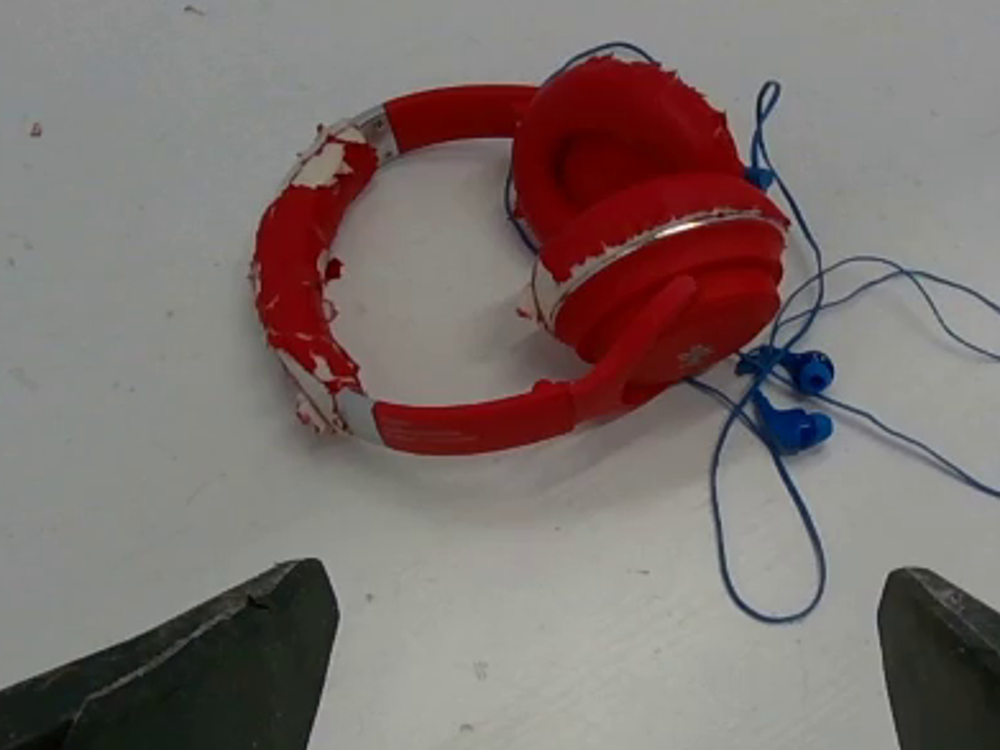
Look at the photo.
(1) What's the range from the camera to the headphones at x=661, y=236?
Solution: approx. 13.0 in
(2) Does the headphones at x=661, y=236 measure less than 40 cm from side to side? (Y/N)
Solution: Y
